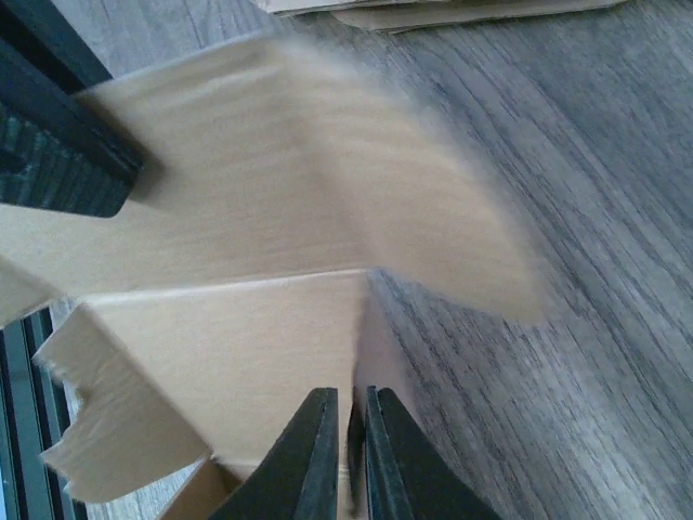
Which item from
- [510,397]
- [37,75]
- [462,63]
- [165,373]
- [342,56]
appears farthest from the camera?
[342,56]

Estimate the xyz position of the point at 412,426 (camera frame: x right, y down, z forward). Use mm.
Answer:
(12, 29, 73)

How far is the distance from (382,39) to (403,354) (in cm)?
17.6

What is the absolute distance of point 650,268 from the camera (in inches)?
6.79

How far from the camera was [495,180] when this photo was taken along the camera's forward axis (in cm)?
20.2

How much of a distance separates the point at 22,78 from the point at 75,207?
0.078 feet

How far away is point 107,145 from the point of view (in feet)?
0.235

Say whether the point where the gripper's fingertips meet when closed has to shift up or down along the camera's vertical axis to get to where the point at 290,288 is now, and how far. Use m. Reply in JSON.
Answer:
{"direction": "up", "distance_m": 0.026}

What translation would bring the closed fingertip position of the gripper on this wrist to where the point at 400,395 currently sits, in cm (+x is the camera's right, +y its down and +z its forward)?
(2.5, 3.0, 10.4)

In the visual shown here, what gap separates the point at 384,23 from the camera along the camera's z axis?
0.234 m

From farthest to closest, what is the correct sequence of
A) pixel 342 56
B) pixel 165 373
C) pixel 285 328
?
pixel 342 56, pixel 165 373, pixel 285 328

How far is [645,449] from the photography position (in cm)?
16.2

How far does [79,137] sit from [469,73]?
0.200 meters

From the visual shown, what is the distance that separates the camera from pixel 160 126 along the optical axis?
0.077 metres

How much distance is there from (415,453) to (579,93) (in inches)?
7.73

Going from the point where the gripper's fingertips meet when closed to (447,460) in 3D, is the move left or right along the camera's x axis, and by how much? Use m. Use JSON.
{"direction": "right", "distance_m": 0.044}

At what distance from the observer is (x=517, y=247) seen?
193 millimetres

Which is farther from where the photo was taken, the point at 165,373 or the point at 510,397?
the point at 510,397

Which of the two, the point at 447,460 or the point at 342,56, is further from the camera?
the point at 342,56

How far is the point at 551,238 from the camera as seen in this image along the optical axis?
0.617ft

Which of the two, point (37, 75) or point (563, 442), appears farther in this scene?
point (563, 442)

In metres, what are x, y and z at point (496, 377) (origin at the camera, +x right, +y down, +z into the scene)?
(0.067, 0.052, 0.186)

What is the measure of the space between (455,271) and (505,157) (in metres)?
0.061

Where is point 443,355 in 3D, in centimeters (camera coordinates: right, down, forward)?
(4.6, 4.4, 19.6)

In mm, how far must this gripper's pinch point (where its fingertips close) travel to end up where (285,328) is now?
38

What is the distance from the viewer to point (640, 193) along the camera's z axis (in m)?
0.179

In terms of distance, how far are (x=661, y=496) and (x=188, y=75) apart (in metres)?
0.207
